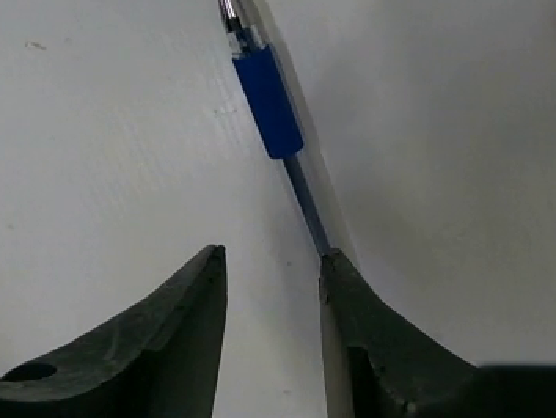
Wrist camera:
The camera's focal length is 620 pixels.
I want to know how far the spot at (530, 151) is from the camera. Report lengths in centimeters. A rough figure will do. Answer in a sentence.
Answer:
The z-distance from the camera to the spot at (530, 151) is 16 centimeters.
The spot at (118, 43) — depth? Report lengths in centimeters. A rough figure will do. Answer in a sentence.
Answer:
From where the picture was taken, the spot at (118, 43) is about 17 centimeters away.
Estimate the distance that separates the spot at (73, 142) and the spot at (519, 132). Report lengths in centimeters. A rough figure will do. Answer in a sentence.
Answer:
The vector from the spot at (73, 142) to the spot at (519, 132) has a length of 13 centimeters.
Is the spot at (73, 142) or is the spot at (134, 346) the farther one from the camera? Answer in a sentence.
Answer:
When the spot at (73, 142) and the spot at (134, 346) are compared by camera distance, the farther is the spot at (73, 142).
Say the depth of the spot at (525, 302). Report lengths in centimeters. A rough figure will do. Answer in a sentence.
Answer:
The estimated depth of the spot at (525, 302) from the camera is 18 centimeters.
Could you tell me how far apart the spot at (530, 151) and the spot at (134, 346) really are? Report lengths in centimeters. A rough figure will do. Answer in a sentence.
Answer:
The 3D distance between the spot at (530, 151) and the spot at (134, 346) comes to 11 centimeters.
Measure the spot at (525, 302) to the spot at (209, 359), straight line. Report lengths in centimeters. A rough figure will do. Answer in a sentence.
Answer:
distance from the spot at (525, 302) to the spot at (209, 359) is roughly 11 centimeters
